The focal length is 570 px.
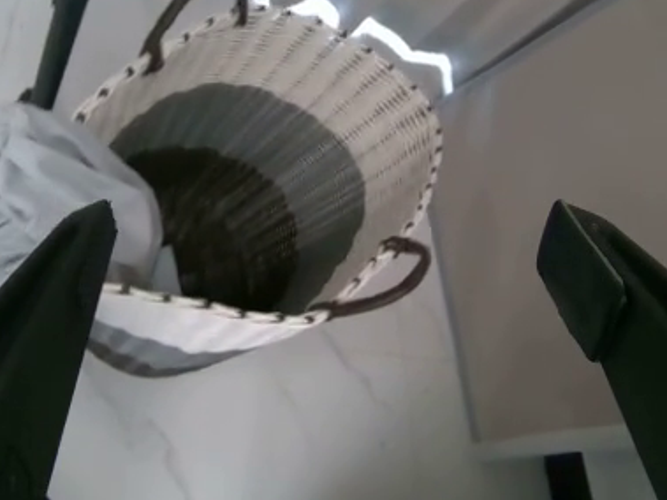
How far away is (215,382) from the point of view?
923 mm

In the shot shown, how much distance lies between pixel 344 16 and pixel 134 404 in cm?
103.6

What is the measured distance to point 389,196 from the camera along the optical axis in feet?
2.589

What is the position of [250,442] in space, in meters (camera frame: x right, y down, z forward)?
(-0.137, 0.315, 0.930)

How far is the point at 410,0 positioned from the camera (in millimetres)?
1384

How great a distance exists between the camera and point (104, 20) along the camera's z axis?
104.3 centimetres

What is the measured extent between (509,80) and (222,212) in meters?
0.739

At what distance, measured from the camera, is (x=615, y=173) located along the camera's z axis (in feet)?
3.572

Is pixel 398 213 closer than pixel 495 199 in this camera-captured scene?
Yes

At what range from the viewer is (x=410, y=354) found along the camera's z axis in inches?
46.78

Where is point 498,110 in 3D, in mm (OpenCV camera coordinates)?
(370, -316, 1302)

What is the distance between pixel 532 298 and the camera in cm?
117.3

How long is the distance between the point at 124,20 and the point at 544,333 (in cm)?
102.3

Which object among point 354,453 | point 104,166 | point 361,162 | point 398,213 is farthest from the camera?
point 354,453

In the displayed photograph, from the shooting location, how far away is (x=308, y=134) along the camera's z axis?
842mm

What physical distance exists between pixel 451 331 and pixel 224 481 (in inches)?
24.13

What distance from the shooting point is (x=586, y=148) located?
1.136 m

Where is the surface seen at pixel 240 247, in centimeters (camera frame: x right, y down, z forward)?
(-16.5, -0.5, 99.2)

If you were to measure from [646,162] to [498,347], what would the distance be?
44.8 cm

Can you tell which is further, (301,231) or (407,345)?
(407,345)

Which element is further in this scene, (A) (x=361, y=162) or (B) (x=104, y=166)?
(A) (x=361, y=162)

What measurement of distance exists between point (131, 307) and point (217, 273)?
1.594 feet

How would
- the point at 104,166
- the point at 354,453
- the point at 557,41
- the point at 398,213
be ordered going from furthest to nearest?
the point at 557,41, the point at 354,453, the point at 398,213, the point at 104,166
